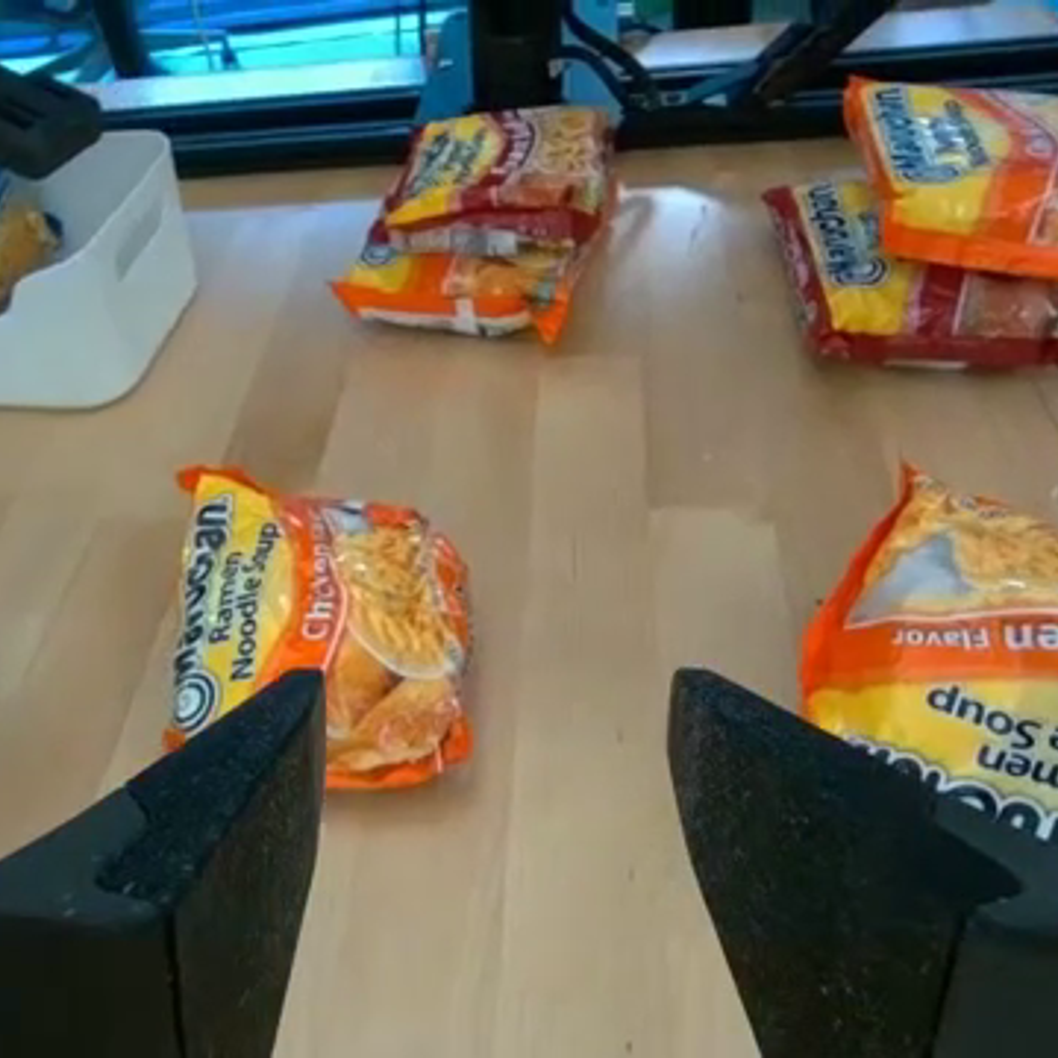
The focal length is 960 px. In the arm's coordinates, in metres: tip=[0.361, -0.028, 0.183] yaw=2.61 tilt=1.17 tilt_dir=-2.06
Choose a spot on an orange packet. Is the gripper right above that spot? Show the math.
Orange packet: at (324, 636)
Going straight down, the gripper lands: below the picture
Error right in the picture ≈ -0.051 m
Error up in the picture ≈ 0.135 m
Picture right, in the arm's axes = (cos(yaw), sin(yaw)) = (cos(2.61), sin(2.61)) = (-0.862, 0.507)
Picture up, in the arm's axes = (-sin(yaw), cos(yaw)) = (-0.507, -0.862)
Move = error right × picture right + error up × picture up = -0.051 × (-0.862, 0.507) + 0.135 × (-0.507, -0.862) = (-0.024, -0.142) m
Goal = tip + move = (0.361, -0.028) + (-0.024, -0.142) = (0.337, -0.170) m
Distance to move = √((-0.024)² + (-0.142)²) = 0.144 m
Lined up (within 0.02 m)? 0.144 ≥ 0.02, so no
